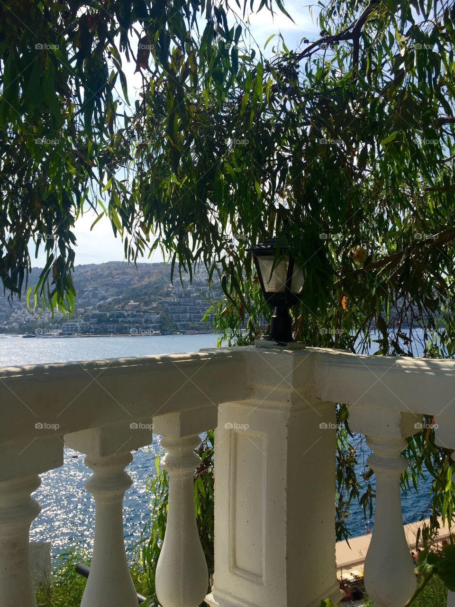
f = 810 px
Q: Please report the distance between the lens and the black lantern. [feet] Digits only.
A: 9.6
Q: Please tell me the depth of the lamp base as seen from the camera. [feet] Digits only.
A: 8.9
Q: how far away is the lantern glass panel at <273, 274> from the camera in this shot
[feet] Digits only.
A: 9.6
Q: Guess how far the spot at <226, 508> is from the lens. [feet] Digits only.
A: 8.6
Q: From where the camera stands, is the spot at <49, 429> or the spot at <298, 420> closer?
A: spot at <49, 429>
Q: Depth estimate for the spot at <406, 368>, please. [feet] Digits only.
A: 7.9
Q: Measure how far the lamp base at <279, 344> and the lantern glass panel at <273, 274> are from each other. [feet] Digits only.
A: 1.1
